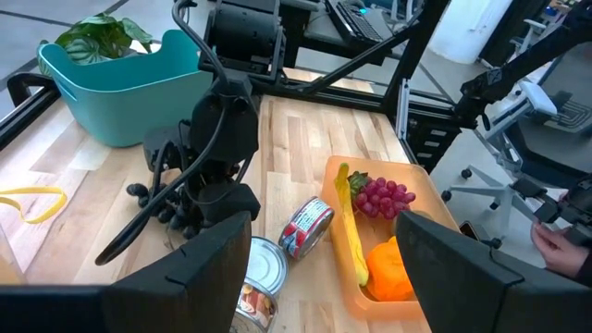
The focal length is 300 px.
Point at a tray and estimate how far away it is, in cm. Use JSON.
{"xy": [408, 174], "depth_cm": 53.8}
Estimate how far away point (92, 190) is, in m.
0.433
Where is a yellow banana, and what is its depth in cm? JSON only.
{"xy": [342, 185], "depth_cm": 46.0}
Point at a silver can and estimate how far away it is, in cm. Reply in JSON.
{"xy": [311, 218], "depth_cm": 38.1}
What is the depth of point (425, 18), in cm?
65.5
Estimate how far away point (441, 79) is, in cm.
364.1
